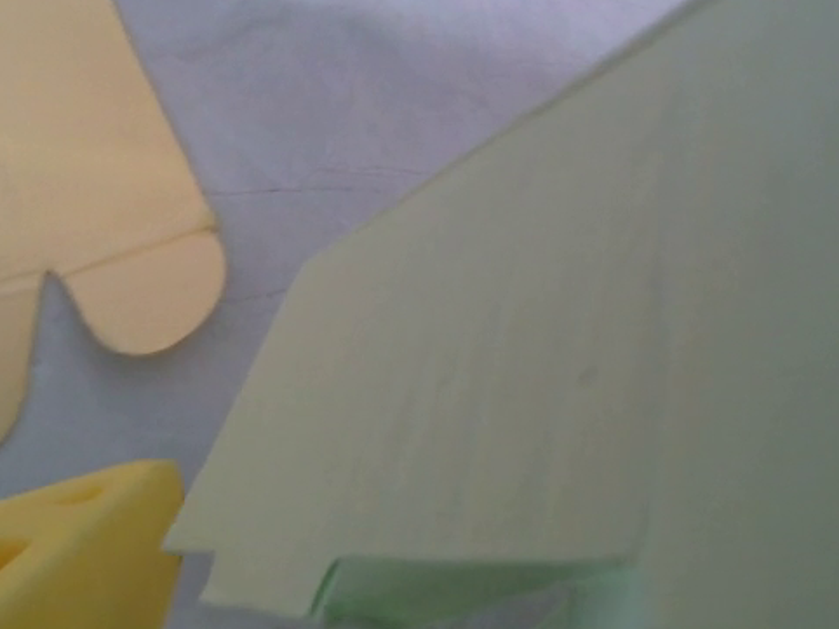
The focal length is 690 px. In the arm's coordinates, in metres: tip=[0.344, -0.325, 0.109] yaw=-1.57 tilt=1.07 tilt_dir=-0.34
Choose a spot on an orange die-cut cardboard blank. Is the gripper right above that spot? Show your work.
Orange die-cut cardboard blank: at (47, 166)
Where the gripper would land: (261, 550)
Offset right in the picture: about -0.066 m
Offset up in the picture: about 0.084 m
Picture right, in the arm's axes = (cos(yaw), sin(yaw)) = (cos(-1.57), sin(-1.57)) = (0.001, -1.000)
Picture up, in the arm's axes = (-sin(yaw), cos(yaw)) = (1.000, 0.001)
Move = offset right * picture right + offset up * picture up = -0.066 * (0.001, -1.000) + 0.084 * (1.000, 0.001) = (0.084, 0.066) m
Goal = tip + move = (0.344, -0.325) + (0.084, 0.066) = (0.428, -0.259) m
Length of the move = sqrt(0.084^2 + 0.066^2) = 0.107 m
Lined up (within 0.02 m)? 0.107 >= 0.02, so no
